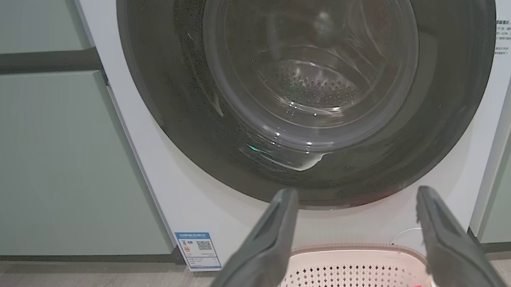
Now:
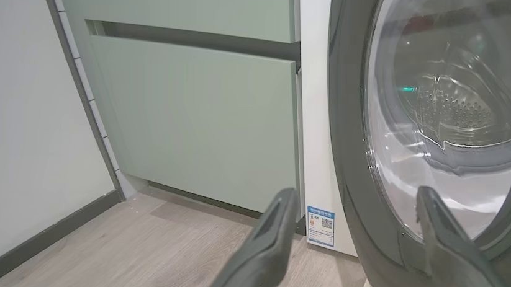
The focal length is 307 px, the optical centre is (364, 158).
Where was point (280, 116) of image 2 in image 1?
[102, 139]
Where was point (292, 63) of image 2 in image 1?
[96, 73]
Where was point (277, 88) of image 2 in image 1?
[86, 107]
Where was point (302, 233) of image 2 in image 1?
[183, 263]
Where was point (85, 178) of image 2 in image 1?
out of view
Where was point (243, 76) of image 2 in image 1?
[37, 101]
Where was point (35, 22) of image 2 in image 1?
out of view
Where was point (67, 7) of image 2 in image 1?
out of view
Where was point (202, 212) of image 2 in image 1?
[52, 274]
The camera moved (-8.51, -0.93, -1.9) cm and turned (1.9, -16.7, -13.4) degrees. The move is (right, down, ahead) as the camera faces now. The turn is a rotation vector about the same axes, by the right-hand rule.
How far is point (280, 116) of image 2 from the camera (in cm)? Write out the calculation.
Match in image 1: (102, 139)
Lens distortion: too large to triangulate
Depth: about 60.8 cm
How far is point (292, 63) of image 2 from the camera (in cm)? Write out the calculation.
Match in image 1: (96, 73)
Lens distortion: too large to triangulate
Depth: about 54.2 cm
